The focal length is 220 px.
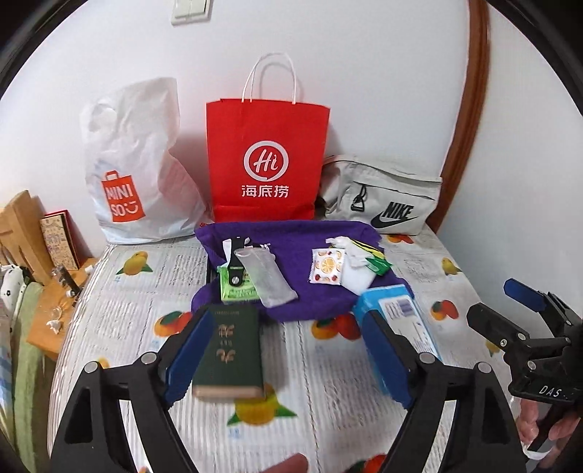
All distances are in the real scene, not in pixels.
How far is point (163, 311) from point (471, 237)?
0.849 metres

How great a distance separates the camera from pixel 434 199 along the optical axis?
0.514 meters

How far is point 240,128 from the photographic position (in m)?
0.355

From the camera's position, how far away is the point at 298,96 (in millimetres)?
425

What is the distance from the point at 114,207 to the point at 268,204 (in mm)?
323

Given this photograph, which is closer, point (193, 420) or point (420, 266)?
point (193, 420)

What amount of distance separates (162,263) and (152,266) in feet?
0.072

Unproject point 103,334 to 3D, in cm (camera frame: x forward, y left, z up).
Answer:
(25.5, 30.1, -13.4)

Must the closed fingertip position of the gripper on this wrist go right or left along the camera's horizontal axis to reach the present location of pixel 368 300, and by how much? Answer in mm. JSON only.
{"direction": "right", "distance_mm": 119}

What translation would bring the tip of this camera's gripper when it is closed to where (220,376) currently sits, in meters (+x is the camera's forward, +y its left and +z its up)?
(0.075, 0.071, -0.097)

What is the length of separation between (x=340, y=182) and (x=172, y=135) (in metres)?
0.361

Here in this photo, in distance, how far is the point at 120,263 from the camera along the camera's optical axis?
14.59 inches

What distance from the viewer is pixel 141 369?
6.2 cm

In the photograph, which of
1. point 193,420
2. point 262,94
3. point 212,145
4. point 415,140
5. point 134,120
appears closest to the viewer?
point 193,420

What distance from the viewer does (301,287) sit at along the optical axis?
1.254ft

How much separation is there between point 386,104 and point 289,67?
270mm

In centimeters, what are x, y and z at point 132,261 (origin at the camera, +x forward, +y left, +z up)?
(37.9, 31.8, -1.7)

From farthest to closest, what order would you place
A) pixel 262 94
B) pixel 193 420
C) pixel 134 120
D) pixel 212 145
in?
pixel 262 94
pixel 212 145
pixel 134 120
pixel 193 420

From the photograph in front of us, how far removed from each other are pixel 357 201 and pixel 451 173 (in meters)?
0.434

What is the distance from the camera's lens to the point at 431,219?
0.704 meters

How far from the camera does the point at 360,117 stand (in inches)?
18.74

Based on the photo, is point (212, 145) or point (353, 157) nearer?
point (212, 145)

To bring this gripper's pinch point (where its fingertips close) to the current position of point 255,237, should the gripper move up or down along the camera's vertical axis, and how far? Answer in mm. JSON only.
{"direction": "up", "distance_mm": 66}

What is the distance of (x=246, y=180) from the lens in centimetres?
42.7

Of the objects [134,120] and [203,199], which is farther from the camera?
[203,199]

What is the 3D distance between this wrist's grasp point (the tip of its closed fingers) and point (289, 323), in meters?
0.215

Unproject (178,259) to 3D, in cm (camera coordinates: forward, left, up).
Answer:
(40.1, 21.4, -1.4)
